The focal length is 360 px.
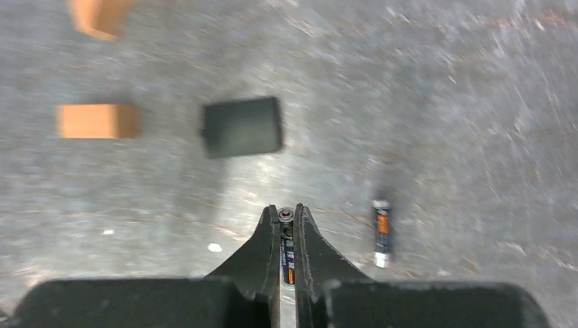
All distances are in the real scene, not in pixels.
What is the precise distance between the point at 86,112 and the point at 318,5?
0.18 meters

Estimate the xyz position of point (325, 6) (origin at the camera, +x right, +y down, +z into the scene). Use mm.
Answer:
(23, -100, 227)

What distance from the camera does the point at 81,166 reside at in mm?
295

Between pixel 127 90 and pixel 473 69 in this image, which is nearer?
pixel 473 69

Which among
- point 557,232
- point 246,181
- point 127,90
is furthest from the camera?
point 127,90

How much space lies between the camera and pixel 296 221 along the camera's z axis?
0.399 ft

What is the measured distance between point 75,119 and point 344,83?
197 mm

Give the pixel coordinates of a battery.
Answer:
(287,262)

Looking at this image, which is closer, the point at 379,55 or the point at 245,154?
the point at 379,55

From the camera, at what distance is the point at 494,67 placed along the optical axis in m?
0.20

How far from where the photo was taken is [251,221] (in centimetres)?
25.3

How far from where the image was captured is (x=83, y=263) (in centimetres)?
30.2

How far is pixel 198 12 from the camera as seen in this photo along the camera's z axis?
254mm

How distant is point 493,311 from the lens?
3.1cm

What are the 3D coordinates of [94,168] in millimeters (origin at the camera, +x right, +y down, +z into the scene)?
(-159, 3, 291)

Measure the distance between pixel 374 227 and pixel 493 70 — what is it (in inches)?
4.55

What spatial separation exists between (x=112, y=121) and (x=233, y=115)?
86 millimetres

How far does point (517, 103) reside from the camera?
0.20m
